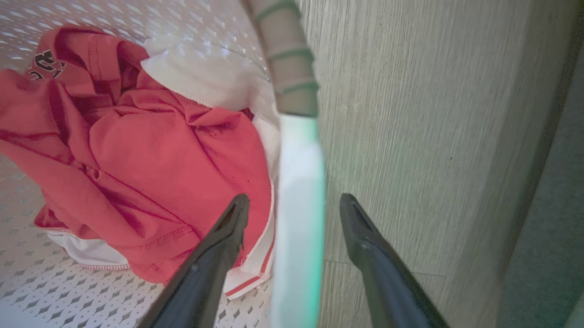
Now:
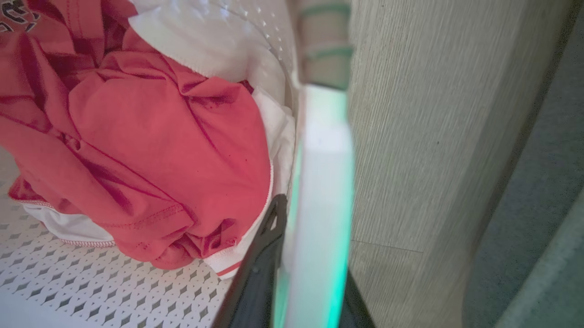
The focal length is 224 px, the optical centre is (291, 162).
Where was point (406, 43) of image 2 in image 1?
[408, 58]
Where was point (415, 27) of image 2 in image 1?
[415, 42]
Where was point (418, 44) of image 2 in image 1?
[420, 59]
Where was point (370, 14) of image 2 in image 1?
[367, 33]
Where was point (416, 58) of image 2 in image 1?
[419, 73]
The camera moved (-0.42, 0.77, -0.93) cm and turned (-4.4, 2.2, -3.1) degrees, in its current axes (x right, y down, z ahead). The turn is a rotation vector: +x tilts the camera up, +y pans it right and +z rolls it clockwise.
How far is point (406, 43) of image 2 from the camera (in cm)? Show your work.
In image 1: (408, 58)
Lens distortion: small
Without the rotation = (408, 58) rotated by (4.4, -2.2, 3.1) degrees = (407, 45)
Disparity in y = 45 - 43 = 2 px, too small to triangulate
Depth ≈ 18.8 cm
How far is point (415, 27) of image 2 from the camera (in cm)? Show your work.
In image 1: (415, 42)
Lens distortion: small
Without the rotation = (415, 42) rotated by (4.4, -2.2, 3.1) degrees = (416, 29)
Disparity in y = 29 - 27 = 2 px, too small to triangulate
Depth ≈ 18.3 cm
